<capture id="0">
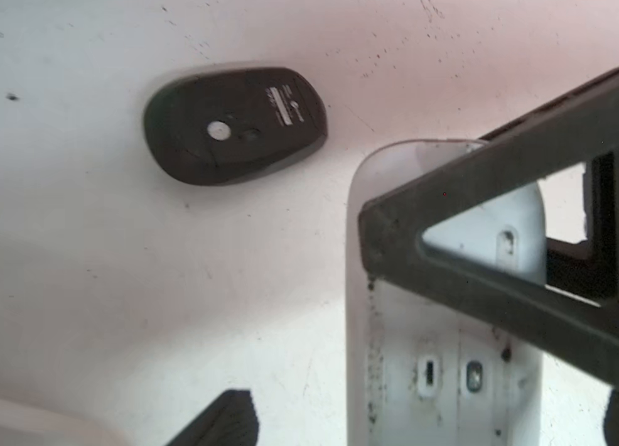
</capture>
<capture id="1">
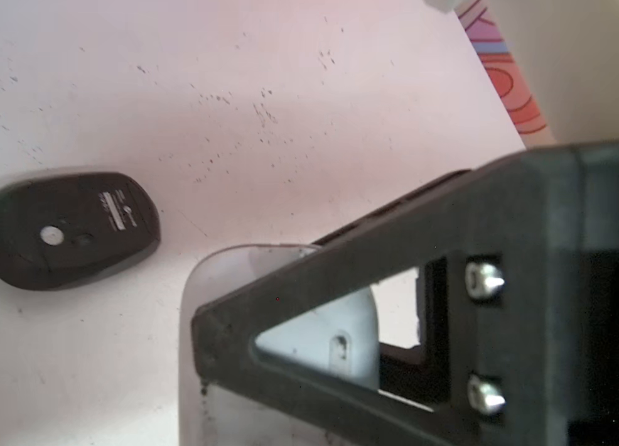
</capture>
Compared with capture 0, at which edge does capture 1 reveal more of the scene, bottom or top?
top
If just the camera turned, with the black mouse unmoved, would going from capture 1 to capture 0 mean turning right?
no
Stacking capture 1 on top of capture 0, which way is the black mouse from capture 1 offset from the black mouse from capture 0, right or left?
left
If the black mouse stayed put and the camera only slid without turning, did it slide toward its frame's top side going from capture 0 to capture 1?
yes
